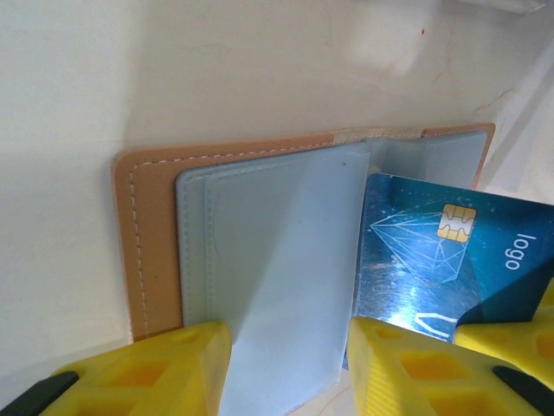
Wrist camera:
Which is farther out, pixel [383, 267] or pixel [121, 176]? Return JSON.
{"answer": "pixel [383, 267]"}
Guess how far pixel [537, 183] is from the lens. Measure in meters. Roughly is fine. Return JSON.
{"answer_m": 0.25}
Can you tell if pixel [477, 222] is closer to the camera than pixel [42, 71]? Return JSON.
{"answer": false}
Find the depth of pixel [516, 89]. Measure in meters. Roughly is fine. Return JSON.
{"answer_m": 0.17}
What's the depth to pixel [105, 79] (meters)? Roughly is fine. Return JSON.
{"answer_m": 0.06}
Give me the direct distance from pixel [105, 79] to pixel [42, 71]. Measure in meters. Roughly is fine. Return JSON.
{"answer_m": 0.01}
